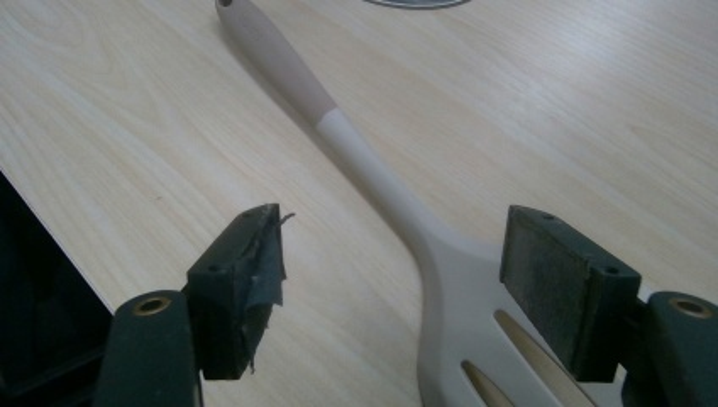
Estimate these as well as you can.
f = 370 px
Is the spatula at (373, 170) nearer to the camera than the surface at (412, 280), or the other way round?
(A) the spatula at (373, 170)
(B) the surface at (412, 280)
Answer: B
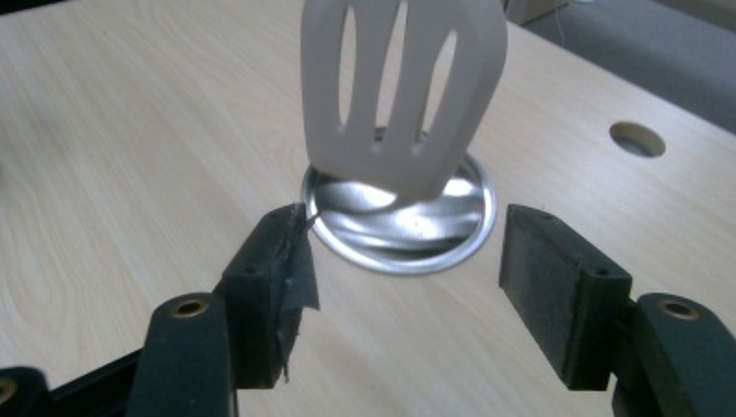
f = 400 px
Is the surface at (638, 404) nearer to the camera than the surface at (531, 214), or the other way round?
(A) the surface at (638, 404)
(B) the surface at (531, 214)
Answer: A
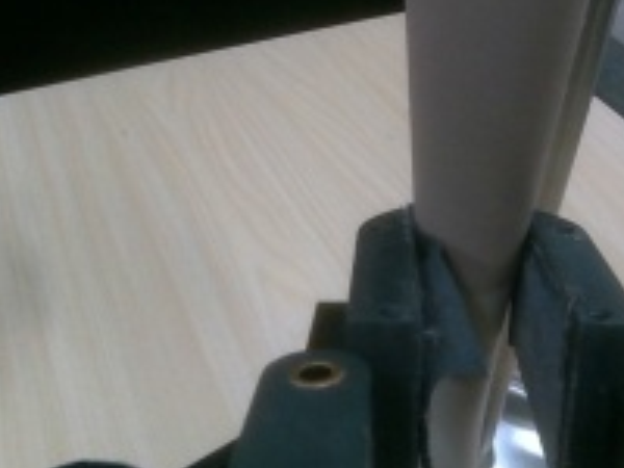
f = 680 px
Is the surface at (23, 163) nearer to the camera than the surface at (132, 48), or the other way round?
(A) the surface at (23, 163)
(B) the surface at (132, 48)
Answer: A
